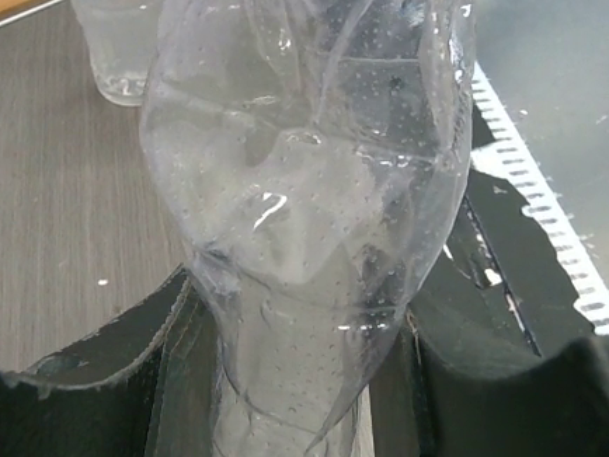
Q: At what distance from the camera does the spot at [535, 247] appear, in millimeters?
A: 375 millimeters
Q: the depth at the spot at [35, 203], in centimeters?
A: 36.7 centimeters
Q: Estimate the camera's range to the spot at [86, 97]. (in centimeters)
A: 42.0 centimeters
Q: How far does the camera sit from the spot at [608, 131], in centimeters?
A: 43.9 centimeters
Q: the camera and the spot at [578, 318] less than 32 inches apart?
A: yes
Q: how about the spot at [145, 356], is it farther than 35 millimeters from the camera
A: yes
